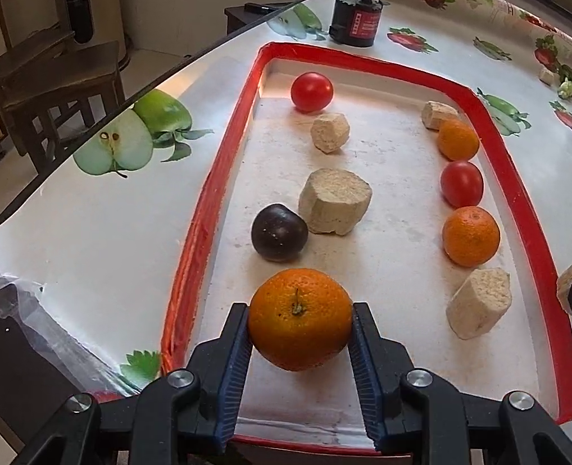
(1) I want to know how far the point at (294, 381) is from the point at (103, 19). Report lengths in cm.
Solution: 197.7 cm.
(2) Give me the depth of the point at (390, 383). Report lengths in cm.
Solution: 7.8 cm.
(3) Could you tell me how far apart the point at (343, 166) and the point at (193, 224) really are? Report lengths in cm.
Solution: 11.9 cm.
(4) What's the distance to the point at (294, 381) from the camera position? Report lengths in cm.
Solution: 14.3 cm.
